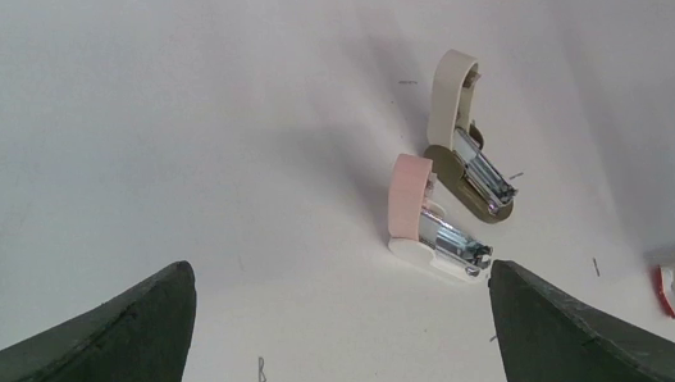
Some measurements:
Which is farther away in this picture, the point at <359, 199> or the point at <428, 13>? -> The point at <428, 13> is more distant.
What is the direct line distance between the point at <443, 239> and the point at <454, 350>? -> 6.2 cm
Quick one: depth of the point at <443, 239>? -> Roughly 29.8 cm.
